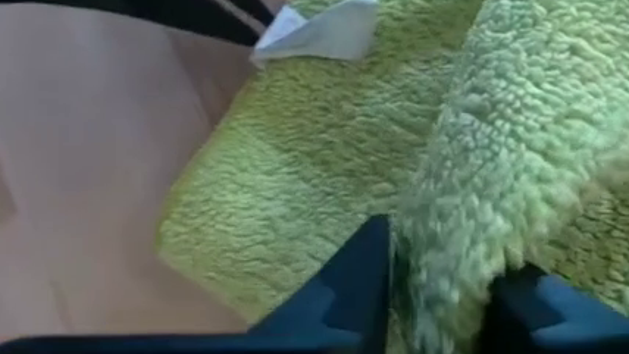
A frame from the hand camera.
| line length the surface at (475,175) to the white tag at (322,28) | 8.4 cm |
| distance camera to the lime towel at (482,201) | 8.0 cm |
